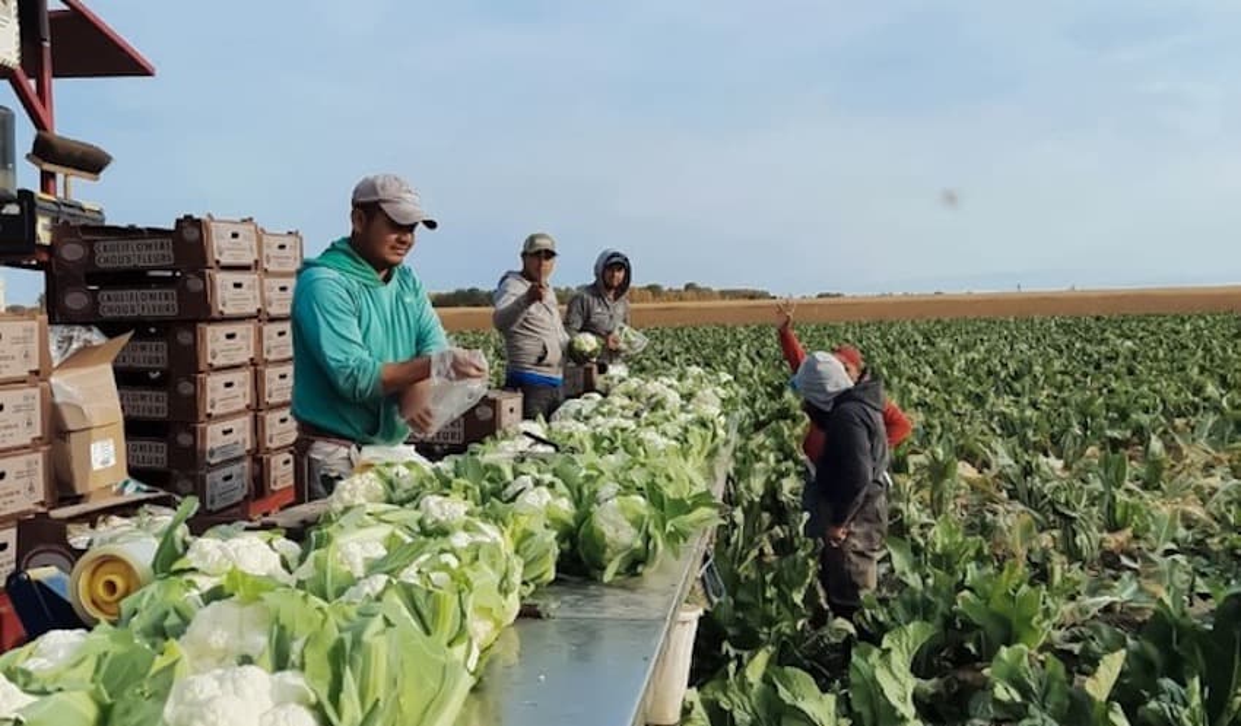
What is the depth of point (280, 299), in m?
7.63
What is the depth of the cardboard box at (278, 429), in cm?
759.0
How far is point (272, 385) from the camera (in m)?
7.55
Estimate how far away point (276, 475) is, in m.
7.55
